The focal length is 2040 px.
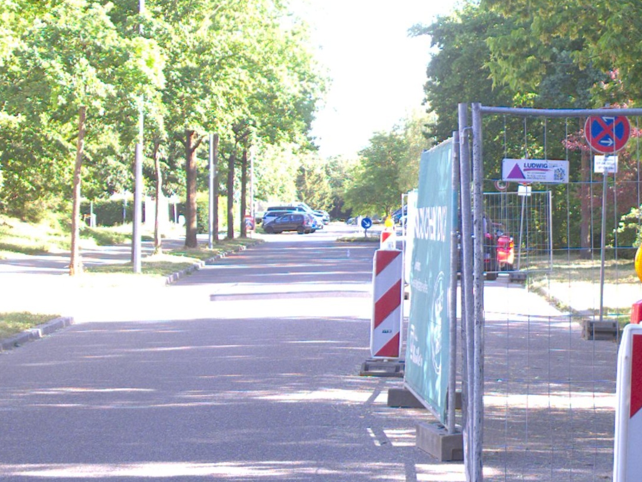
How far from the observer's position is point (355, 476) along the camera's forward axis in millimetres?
11828

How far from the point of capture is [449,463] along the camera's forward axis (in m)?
12.5

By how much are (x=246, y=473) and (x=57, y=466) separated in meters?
1.32

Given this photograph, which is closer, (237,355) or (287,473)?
(287,473)

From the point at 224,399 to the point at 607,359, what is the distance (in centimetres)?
629

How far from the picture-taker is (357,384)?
18047mm

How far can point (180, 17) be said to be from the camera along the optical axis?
45.3 metres

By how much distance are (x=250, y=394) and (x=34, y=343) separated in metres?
8.38

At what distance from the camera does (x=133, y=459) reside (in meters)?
12.9

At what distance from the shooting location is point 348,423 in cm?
1477

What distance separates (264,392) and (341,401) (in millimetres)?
1173

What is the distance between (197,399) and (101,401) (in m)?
0.81

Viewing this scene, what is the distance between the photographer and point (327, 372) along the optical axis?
19.4 metres

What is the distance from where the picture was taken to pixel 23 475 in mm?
12192

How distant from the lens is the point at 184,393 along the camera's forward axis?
17512mm

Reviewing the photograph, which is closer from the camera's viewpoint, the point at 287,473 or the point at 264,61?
the point at 287,473

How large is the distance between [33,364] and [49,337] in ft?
15.9

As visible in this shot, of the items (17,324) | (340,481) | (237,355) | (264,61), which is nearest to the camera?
(340,481)

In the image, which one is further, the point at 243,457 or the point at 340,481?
the point at 243,457

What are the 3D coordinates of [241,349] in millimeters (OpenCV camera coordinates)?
(-884, 1210, 22950)

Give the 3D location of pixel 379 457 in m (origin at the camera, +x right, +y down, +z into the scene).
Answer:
(0.37, 1.35, 12.83)

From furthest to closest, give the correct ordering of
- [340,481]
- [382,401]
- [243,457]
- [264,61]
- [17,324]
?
[264,61] → [17,324] → [382,401] → [243,457] → [340,481]

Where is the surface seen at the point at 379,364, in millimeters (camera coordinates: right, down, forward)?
(592, 1233, 20692)
